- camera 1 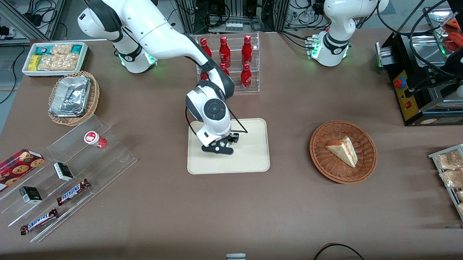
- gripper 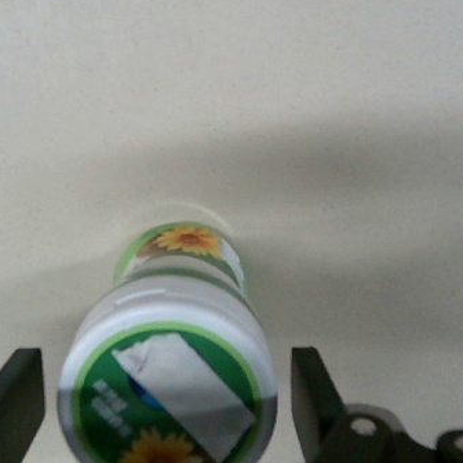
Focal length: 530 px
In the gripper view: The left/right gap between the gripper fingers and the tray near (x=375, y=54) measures 7.3 cm to the right.
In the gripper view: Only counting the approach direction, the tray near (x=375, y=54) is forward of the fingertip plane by 5.3 cm.
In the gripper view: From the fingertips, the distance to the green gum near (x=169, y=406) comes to 2.8 cm.
